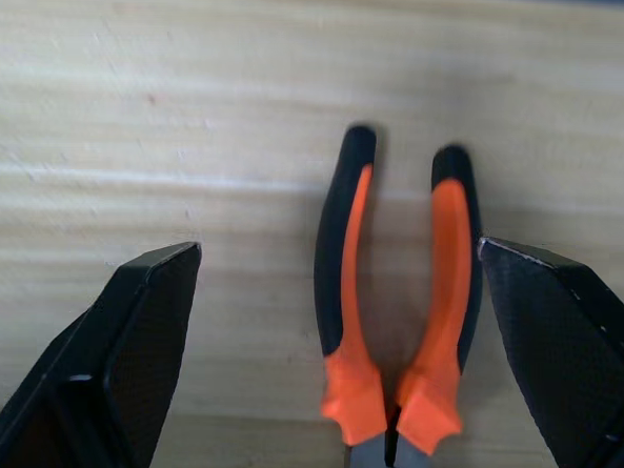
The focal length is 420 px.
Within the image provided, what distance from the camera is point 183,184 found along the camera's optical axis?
146mm

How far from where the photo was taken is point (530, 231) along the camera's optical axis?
154 millimetres

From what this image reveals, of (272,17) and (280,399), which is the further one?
(272,17)

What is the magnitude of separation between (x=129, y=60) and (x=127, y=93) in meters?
0.01

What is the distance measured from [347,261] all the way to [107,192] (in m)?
0.09

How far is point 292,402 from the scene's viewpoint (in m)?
0.13

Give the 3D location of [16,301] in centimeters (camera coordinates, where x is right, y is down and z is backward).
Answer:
(-9.8, 2.2, -13.2)

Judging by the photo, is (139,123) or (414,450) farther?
(139,123)

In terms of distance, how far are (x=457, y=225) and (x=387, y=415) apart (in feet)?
0.21

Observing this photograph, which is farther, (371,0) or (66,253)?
(371,0)

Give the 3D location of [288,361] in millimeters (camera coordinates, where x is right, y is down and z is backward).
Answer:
(-8, 42, -135)

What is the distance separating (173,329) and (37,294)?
83mm

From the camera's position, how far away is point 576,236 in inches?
6.11

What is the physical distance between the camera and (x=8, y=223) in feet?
0.45

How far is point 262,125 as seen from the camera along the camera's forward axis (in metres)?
0.15

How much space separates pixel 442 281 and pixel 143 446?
100 millimetres

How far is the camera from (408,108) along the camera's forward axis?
0.16m

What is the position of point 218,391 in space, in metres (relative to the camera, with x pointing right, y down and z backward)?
(-0.030, 0.051, -0.132)

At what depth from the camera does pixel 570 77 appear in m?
0.17

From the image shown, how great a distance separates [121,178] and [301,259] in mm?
71

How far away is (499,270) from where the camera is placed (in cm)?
9.5
